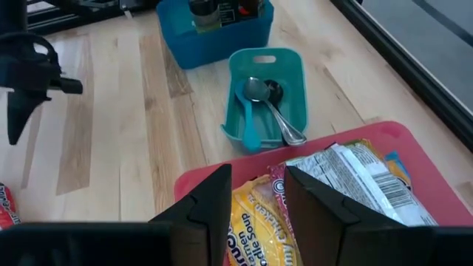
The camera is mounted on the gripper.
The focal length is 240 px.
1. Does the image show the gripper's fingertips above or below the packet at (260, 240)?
Above.
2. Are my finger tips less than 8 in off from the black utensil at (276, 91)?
No.
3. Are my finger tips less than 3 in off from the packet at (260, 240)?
No.
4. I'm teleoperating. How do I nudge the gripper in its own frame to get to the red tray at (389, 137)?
6.2 in right / 1.5 in down / 5.8 in forward.
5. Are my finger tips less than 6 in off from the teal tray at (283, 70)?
No.
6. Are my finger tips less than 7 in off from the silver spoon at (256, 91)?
No.
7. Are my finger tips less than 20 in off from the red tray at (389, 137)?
Yes.
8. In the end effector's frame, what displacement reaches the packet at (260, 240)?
0.5 in right / 4.8 in down / 3.4 in forward.
